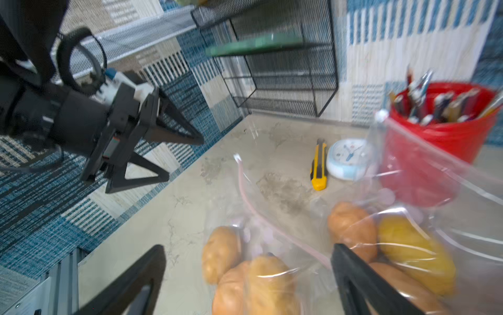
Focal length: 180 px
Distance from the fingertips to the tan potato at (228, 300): 18.8 cm.
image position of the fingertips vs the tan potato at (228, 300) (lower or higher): Higher.
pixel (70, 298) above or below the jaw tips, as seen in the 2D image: Below.
